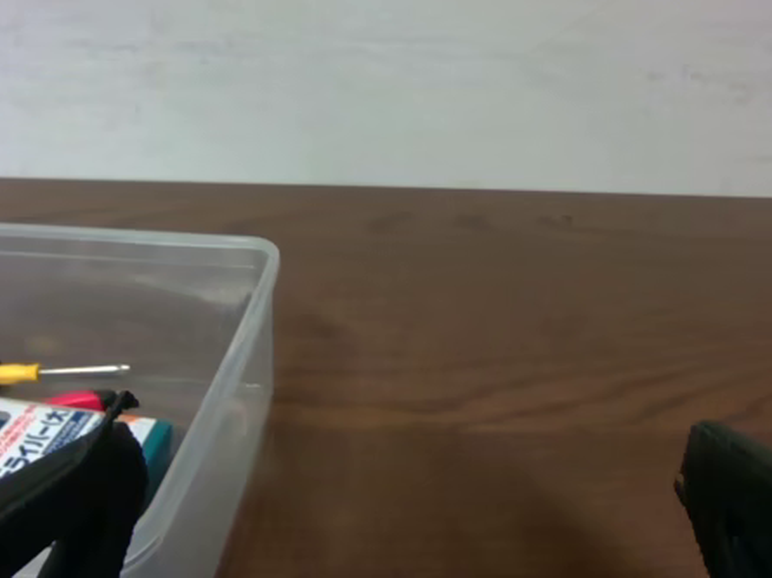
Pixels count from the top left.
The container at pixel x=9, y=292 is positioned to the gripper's left.
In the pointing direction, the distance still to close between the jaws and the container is 203 mm.
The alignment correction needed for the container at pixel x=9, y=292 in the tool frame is 224 mm left and 73 mm down.
